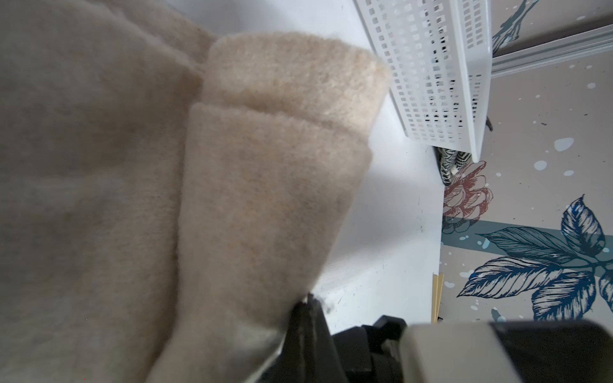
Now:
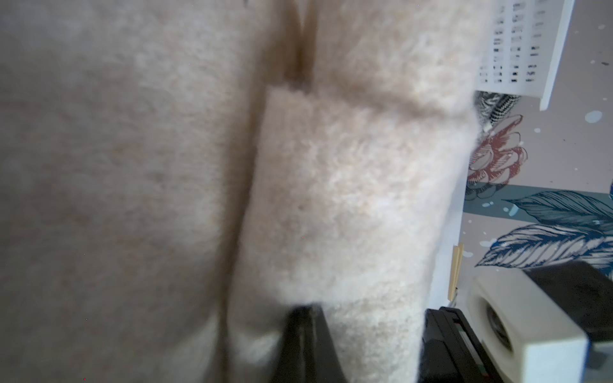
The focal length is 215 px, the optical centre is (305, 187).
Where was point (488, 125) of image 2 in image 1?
[455, 169]
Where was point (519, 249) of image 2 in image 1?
[494, 280]
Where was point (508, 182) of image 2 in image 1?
[479, 218]
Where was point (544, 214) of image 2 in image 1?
[511, 247]
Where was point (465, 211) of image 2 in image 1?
[445, 243]
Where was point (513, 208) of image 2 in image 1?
[485, 241]
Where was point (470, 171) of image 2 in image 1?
[447, 208]
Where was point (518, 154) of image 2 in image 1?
[485, 194]
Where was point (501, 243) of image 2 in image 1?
[478, 274]
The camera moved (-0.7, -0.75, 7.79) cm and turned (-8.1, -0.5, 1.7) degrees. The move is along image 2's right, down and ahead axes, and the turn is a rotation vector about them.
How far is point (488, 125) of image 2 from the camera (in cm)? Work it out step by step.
In image 1: (455, 169)
Lens distortion: small
Corrected for the turn = (455, 169) rotated by (8.1, 0.5, -1.7) degrees = (460, 133)
Parallax in x = 460 - 488 = -28 px
Pixels from centre = 460 - 305 = 155 px
Depth = (focal length * move right - pixels from centre * move ahead) / parallax = (215 * (-0.7) - 155 * 7.79) / (-28) = (-150.5 - 1207.45) / (-28) = -1357.95 / (-28) = 48.5 cm
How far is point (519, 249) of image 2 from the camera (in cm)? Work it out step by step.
In image 1: (494, 280)
Lens distortion: small
Corrected for the turn = (494, 280) rotated by (8.1, 0.5, -1.7) degrees = (490, 241)
Parallax in x = 490 - 519 = -29 px
Pixels from centre = 490 - 305 = 185 px
Depth = (focal length * move right - pixels from centre * move ahead) / parallax = (215 * (-0.7) - 185 * 7.79) / (-29) = (-150.5 - 1441.15) / (-29) = -1591.65 / (-29) = 54.9 cm
